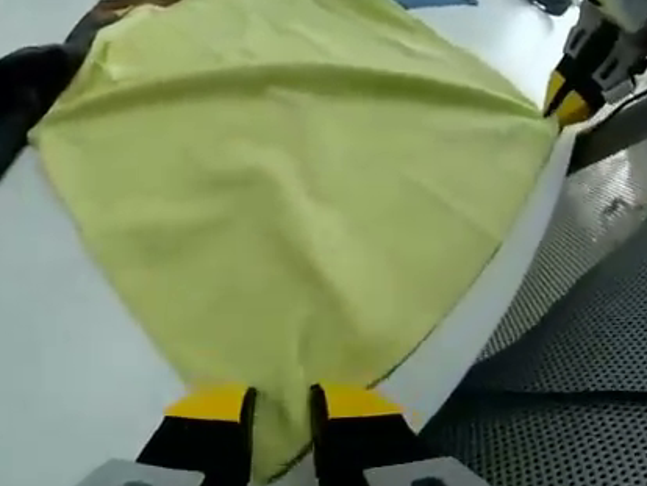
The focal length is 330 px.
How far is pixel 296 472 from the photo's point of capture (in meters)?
0.108

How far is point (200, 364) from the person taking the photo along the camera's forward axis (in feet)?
0.393

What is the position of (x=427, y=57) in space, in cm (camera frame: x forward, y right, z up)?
(24.6, 9.6, 15.8)

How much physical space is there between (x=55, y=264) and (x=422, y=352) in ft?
0.593

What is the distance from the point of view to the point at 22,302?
11.2 cm

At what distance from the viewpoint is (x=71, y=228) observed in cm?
13.4

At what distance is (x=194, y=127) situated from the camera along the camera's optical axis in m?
0.171

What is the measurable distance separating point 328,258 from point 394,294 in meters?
0.034

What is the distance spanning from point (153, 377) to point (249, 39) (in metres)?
0.239

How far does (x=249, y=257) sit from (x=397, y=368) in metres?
0.081

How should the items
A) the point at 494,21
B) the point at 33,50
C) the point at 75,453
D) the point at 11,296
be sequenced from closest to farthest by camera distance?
the point at 75,453
the point at 11,296
the point at 33,50
the point at 494,21

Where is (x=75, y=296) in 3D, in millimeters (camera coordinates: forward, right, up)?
(121, -113, -26)

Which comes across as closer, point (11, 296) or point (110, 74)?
point (11, 296)

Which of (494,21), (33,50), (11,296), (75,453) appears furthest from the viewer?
(494,21)

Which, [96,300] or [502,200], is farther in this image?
[502,200]

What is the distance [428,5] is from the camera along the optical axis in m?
0.328

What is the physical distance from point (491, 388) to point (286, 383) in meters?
0.096

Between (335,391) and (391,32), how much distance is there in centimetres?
29.5

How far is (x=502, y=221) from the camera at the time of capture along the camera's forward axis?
0.178 metres

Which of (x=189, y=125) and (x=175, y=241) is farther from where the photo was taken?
(x=189, y=125)

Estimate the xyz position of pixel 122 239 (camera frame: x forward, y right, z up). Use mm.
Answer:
(137, -94, 1)

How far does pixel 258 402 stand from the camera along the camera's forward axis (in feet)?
0.384

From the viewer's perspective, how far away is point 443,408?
130 millimetres
